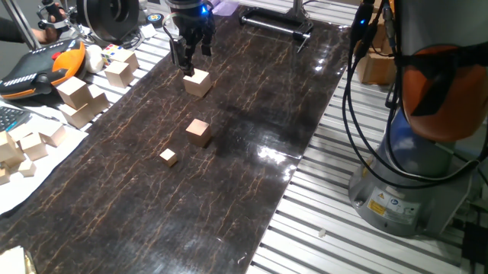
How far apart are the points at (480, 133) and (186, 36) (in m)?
0.56
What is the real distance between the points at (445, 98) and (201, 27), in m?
0.51
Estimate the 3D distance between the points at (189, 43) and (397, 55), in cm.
43.0
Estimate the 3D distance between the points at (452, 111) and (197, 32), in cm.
52.4
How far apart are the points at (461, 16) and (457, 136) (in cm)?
16.3
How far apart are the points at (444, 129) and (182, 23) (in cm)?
51.6
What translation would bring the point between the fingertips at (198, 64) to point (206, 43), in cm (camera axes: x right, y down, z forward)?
1.9, -4.8, -0.3
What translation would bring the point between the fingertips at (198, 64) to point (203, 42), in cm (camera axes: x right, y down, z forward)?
1.1, -5.2, -0.2
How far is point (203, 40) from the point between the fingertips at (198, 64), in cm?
5.7
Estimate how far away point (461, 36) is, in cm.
44.6
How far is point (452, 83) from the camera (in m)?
0.47
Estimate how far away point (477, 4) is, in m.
0.43
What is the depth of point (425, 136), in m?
0.52
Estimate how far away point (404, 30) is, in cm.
48.8
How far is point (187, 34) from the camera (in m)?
0.74
